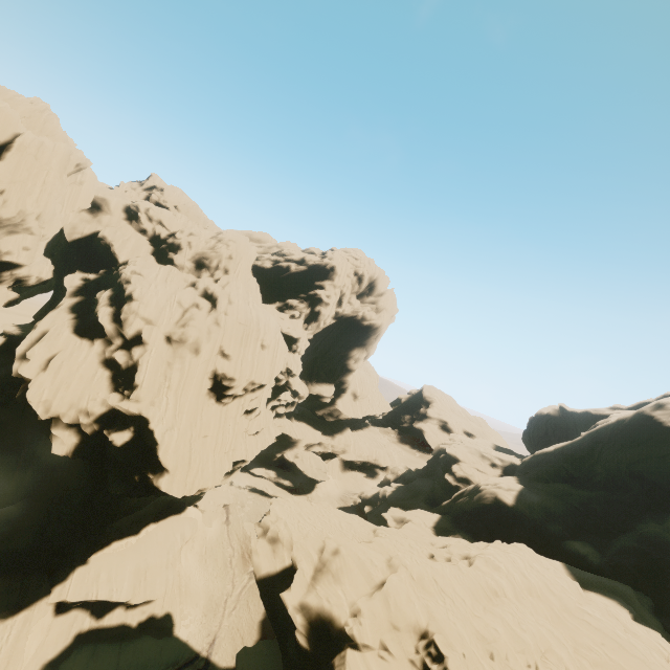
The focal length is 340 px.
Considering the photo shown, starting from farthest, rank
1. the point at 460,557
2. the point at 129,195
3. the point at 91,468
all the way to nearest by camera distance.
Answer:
the point at 129,195, the point at 91,468, the point at 460,557

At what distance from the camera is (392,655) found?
19844mm

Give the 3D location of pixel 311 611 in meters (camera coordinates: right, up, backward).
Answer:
(-1.56, -18.37, -22.22)

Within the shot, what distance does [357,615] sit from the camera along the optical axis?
21438mm

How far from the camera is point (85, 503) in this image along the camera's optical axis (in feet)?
99.2

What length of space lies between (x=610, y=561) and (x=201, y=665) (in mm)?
42145

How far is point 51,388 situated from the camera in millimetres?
30922

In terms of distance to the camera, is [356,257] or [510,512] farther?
[356,257]

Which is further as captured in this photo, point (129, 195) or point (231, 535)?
point (129, 195)

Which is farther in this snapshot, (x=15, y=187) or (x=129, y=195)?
(x=129, y=195)

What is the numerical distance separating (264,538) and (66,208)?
4863 centimetres

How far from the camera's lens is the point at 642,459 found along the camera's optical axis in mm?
37031

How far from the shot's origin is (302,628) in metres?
21.5

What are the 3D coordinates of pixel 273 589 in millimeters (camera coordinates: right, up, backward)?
(-4902, -20403, -26812)

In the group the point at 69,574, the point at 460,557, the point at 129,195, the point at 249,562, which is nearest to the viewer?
the point at 460,557

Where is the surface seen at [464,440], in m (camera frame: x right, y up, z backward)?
(24.97, -20.32, -64.69)

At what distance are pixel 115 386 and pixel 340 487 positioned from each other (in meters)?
52.2

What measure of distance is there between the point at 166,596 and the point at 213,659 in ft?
26.4

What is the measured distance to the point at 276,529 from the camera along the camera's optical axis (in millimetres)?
31531

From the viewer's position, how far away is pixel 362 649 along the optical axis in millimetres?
19922

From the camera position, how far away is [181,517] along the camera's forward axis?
4784 centimetres

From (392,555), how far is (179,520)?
3459 centimetres

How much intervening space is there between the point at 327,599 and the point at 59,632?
27991 millimetres
